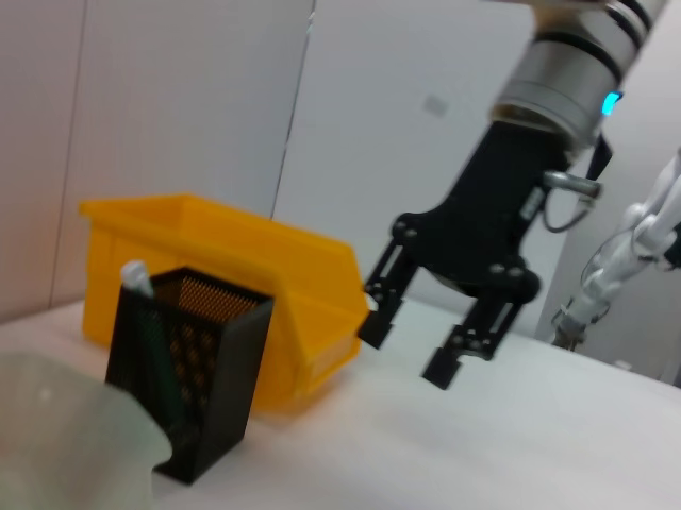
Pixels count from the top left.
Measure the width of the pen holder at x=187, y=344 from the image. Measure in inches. Something like 3.8 inches.
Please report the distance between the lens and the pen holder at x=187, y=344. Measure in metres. About 0.373 metres from the camera.
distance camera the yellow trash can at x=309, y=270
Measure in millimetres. 587 millimetres from the camera.
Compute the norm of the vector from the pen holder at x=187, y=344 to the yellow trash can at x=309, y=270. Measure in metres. I'd say 0.226 metres.
